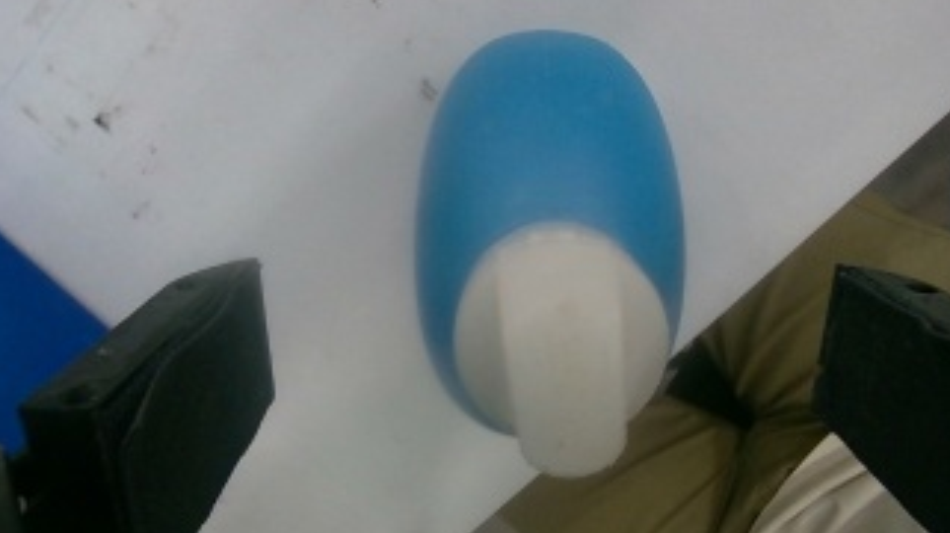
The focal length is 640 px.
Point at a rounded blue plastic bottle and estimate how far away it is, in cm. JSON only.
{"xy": [548, 229], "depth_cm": 10.0}
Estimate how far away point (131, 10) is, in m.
0.27
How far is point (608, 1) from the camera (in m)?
0.26
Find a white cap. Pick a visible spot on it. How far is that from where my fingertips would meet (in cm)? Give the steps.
Where the fingertips would meet: at (531, 289), depth: about 11.4 cm
White cap: at (560, 324), depth: about 8.8 cm
Ahead = object depth - fingertip depth = 8.8 - 11.4 = -2.6 cm
Right of the fingertips: about 0.2 cm
Down from the fingertips: about 0.3 cm
Total distance = sqrt(ahead^2 + right^2 + down^2) = sqrt((-2.6)^2 + 0.2^2 + 0.3^2) = 2.6 cm
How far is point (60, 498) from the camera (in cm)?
6.3
